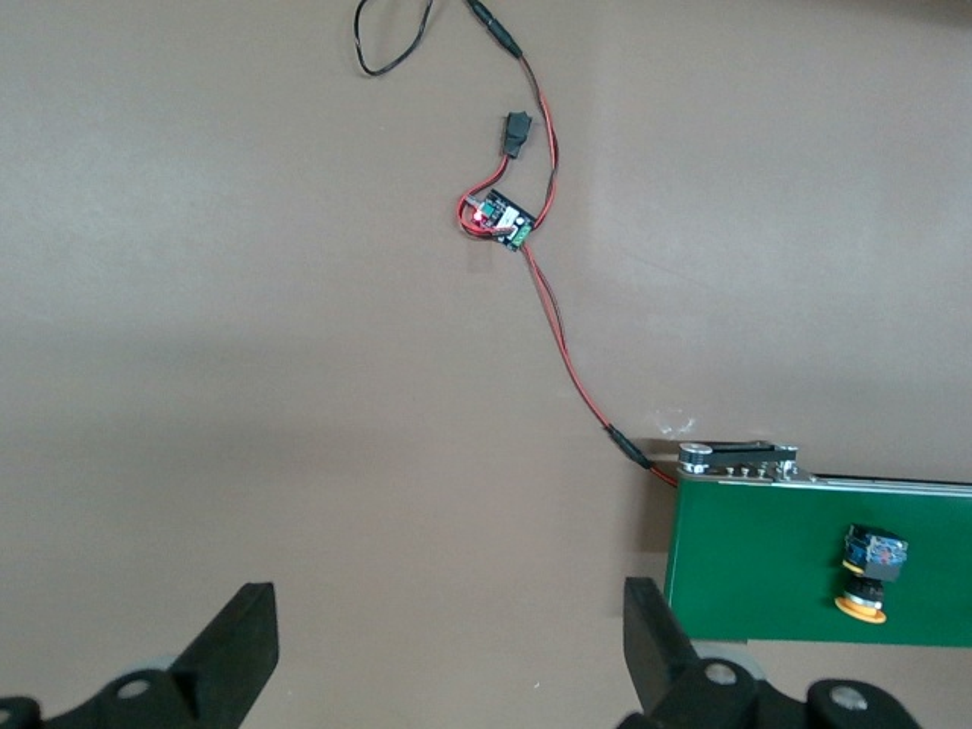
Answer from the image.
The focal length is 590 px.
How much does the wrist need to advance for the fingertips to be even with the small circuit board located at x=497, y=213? Roughly 37.8 cm
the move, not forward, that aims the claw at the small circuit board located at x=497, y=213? Right by 1.5 cm, then up by 17.1 cm
